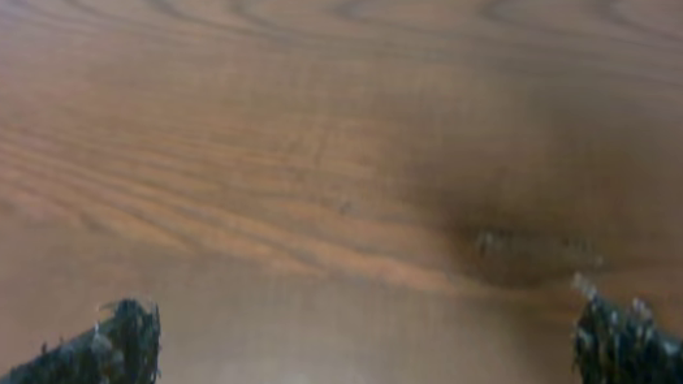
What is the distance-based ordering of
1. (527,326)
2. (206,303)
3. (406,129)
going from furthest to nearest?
(406,129) → (206,303) → (527,326)

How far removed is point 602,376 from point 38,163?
0.432m

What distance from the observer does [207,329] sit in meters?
0.293

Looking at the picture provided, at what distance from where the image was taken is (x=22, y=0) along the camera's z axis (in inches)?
18.29

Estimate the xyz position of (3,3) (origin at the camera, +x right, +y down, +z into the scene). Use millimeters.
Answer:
(-367, -205, 467)

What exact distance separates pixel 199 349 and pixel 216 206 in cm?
10.4

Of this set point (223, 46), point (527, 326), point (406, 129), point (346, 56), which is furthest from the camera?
point (223, 46)

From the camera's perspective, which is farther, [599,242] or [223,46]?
[223,46]

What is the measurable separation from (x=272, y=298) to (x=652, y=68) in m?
0.342

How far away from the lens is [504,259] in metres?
0.282

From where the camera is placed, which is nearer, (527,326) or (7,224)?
(527,326)

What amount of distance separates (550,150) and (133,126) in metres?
0.345

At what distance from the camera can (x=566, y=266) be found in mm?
274

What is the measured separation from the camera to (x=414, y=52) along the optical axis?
1.187ft

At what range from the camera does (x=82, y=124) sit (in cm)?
38.3

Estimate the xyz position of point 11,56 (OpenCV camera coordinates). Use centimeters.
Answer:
(-33.1, -13.6, 43.1)

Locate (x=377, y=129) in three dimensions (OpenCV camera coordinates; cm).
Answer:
(3.0, -5.0, 33.7)

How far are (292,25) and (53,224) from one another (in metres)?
0.264

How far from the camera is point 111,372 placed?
0.263 ft

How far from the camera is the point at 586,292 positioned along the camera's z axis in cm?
26.6

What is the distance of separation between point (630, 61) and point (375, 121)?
0.211 metres

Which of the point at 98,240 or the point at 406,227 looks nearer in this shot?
the point at 406,227

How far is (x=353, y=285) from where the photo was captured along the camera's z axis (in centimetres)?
29.0
